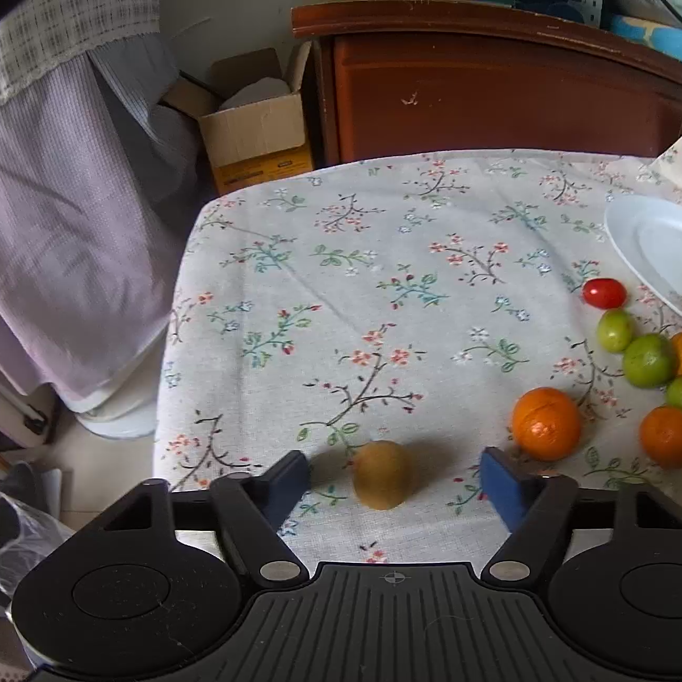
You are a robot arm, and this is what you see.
Determine if the white plate at (656, 235) sits right or left of the orange at (545, 417) in the picture. right
is the small brown fruit at (384, 470) down or up from the white plate at (656, 235) in the frame down
In the picture, is the small brown fruit at (384, 470) further left or further right than the orange at (545, 417)? left
How should the small red tomato at (603, 292) be displaced, using the camera's left/right, up/down and forward/back directions, so that it sits where the small brown fruit at (384, 470) is? Answer in cm. left 13.5, down 8.5 and back 7.7
i need to know: does the small brown fruit at (384, 470) go farther from the camera or closer to the camera when it's moved to the white plate at (656, 235)? farther
